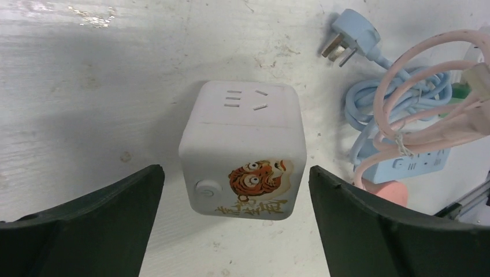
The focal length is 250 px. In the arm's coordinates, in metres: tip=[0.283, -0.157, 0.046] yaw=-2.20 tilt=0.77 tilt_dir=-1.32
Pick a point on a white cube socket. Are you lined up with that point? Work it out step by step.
White cube socket: pixel (242, 148)
Spot straight below the gripper: (235, 169)
Offset right in the image ≈ -0.016 m (measured parallel to the ground, though from here the point appears right of the landing spot)
Offset up in the image ≈ 0.027 m
Image right, in the arm's axes = (cos(yaw), sin(yaw)) = (cos(-2.20), sin(-2.20)) = (-0.589, -0.808)
Image up, in the arm's axes = (-sin(yaw), cos(yaw)) = (0.808, -0.589)
Move = offset right * image right + offset up * image up = -0.016 * (-0.589, -0.808) + 0.027 * (0.808, -0.589) = (0.031, -0.003) m
Target = tip + move = (0.283, -0.157) + (0.031, -0.003) = (0.314, -0.160) m
Distance to move = sqrt(0.031^2 + (-0.003)^2) = 0.031 m
Lined up (within 0.02 m)? 0.031 >= 0.02, so no
